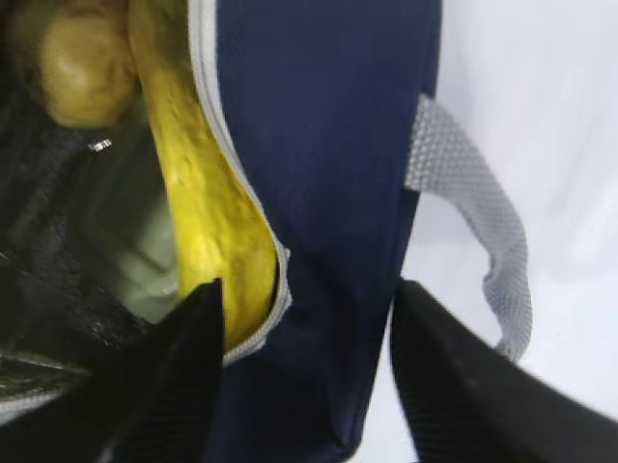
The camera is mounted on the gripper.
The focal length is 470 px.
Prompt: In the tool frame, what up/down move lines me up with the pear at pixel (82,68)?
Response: up: 4.4 cm

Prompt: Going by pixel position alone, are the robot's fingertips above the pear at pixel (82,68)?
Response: no

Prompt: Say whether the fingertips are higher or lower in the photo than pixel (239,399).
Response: higher

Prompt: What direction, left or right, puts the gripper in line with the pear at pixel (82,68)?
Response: left

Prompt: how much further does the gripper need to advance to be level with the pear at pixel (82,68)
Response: about 12.7 cm

